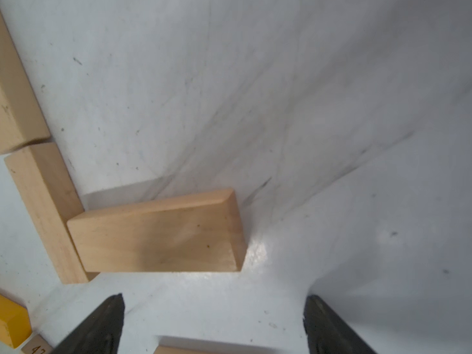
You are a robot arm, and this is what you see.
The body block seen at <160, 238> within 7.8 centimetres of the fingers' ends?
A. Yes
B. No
A. Yes
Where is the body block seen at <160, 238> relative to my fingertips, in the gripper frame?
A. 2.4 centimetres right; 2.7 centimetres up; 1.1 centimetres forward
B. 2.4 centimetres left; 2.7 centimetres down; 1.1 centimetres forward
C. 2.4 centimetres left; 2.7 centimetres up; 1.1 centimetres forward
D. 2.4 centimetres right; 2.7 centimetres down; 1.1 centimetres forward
C. 2.4 centimetres left; 2.7 centimetres up; 1.1 centimetres forward
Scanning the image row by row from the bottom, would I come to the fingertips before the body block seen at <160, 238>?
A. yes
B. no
A. yes
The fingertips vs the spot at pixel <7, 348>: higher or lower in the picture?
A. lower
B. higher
B. higher
